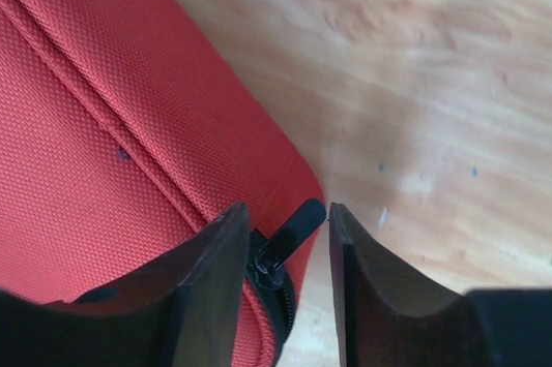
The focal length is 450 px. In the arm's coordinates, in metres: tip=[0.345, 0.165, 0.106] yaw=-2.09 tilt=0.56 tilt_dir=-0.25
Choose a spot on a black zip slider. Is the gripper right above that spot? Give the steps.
Black zip slider: at (307, 218)
Spot straight below the gripper: (310, 160)
Offset right in the picture ≈ 0.004 m
Offset up in the picture ≈ -0.013 m
Picture right, in the arm's axes = (cos(yaw), sin(yaw)) = (cos(-2.09), sin(-2.09)) = (-0.496, -0.868)
Picture up, in the arm's axes = (-sin(yaw), cos(yaw)) = (0.868, -0.496)
Move = offset right * picture right + offset up * picture up = 0.004 * (-0.496, -0.868) + (-0.013) * (0.868, -0.496) = (-0.013, 0.003) m
Goal = tip + move = (0.345, 0.165) + (-0.013, 0.003) = (0.332, 0.168) m
Distance to move = sqrt((-0.013)^2 + 0.003^2) = 0.013 m
Lined up (within 0.02 m)? 0.013 < 0.02, so yes
